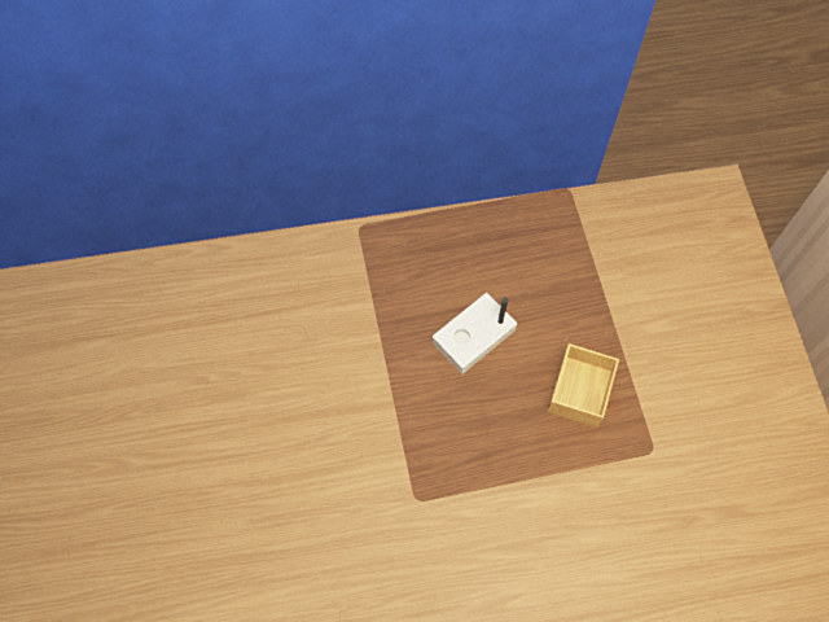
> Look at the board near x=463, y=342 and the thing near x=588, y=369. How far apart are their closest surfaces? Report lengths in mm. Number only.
61
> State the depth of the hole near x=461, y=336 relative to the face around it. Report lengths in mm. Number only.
10
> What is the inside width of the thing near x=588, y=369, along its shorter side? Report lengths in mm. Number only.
51
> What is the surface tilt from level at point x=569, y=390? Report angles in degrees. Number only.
0
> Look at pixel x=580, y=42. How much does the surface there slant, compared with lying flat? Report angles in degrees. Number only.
90
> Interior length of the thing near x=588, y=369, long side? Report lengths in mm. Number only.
65
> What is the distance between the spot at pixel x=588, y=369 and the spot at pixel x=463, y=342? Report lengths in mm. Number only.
141
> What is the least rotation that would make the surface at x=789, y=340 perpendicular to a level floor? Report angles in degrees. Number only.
90
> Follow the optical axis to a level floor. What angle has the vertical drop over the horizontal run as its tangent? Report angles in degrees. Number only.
66
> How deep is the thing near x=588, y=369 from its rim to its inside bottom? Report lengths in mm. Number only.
32
